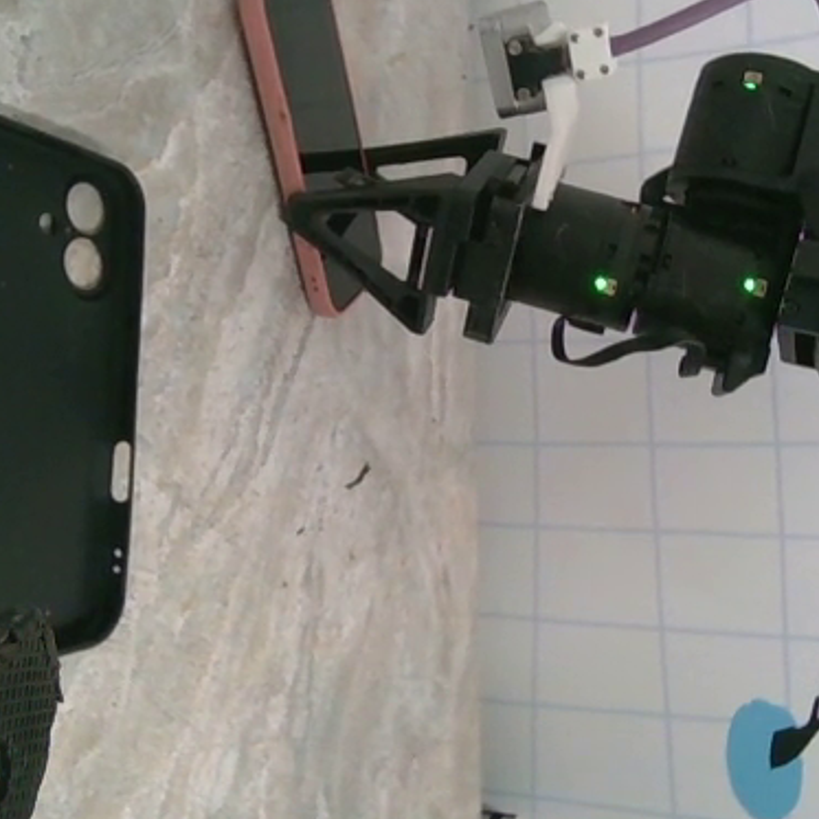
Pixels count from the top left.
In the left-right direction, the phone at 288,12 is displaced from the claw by 6 cm left.
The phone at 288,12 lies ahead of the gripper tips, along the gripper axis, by 32 cm.
